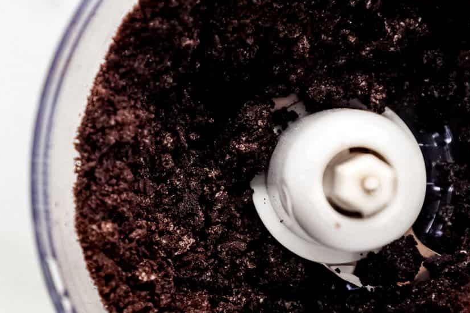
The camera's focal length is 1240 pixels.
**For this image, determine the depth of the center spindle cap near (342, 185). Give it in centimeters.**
32.4 centimeters.

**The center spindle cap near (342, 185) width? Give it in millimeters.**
46 millimeters.

